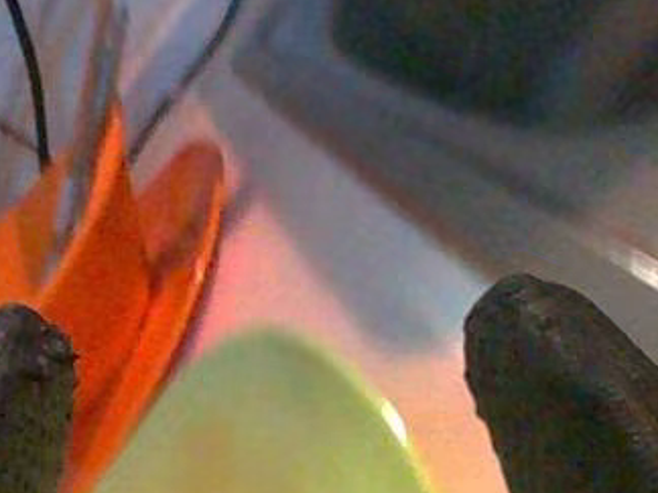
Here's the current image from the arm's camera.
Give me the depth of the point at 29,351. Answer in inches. About 3.4 in.
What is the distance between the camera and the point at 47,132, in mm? Around 506 mm.
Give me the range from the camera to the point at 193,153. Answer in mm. The point at 193,153 sits about 402 mm away.
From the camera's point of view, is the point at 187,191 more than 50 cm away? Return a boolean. False
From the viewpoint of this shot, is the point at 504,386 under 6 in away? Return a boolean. True
